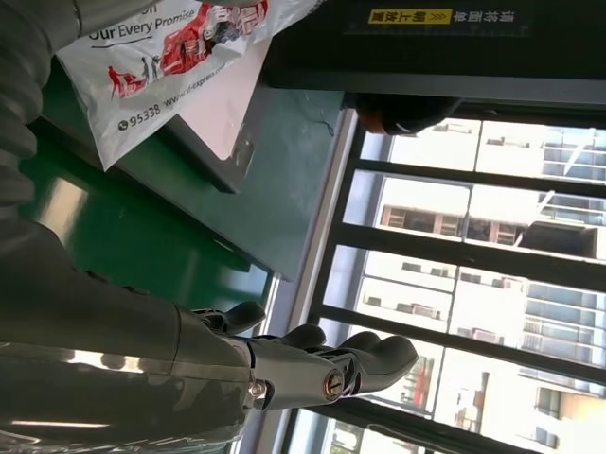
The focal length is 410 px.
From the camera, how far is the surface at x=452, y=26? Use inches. 18.5 inches
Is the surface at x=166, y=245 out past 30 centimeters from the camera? Yes
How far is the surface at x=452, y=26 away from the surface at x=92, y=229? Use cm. 44.4 centimeters
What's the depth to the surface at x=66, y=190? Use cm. 33.9 centimeters
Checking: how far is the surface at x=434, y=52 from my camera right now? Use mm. 464 millimeters
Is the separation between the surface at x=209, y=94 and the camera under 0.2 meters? No
